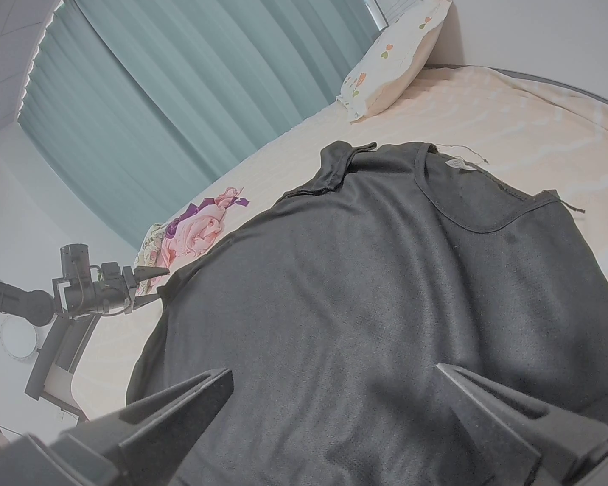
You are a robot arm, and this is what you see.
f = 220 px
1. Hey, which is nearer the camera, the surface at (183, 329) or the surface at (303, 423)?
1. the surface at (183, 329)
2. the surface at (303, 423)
2.
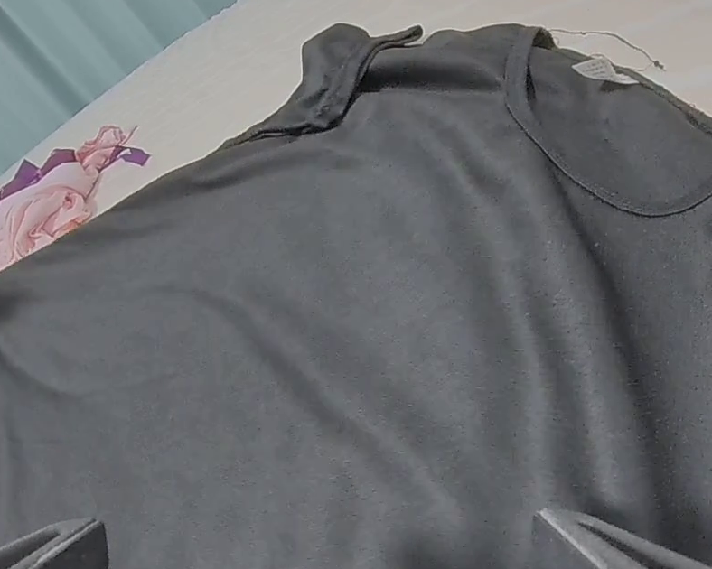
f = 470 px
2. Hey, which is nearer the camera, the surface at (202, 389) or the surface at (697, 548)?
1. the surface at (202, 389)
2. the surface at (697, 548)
2.
